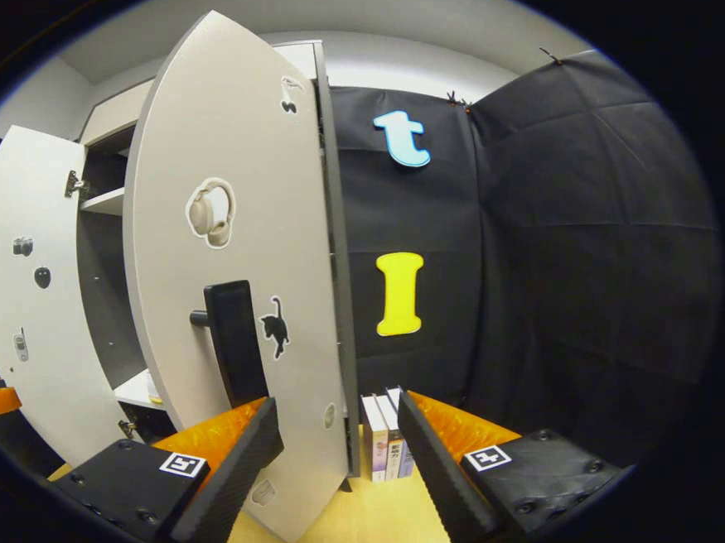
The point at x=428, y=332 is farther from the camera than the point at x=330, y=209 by 579mm.
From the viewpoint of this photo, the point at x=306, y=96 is 298mm away.
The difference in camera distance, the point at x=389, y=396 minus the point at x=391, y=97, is -350mm.
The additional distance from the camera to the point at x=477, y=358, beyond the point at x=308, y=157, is 645mm.
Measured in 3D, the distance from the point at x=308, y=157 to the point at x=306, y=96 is 127mm.
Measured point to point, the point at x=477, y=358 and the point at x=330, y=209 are 928mm apart.
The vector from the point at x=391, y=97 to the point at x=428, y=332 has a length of 1092mm.
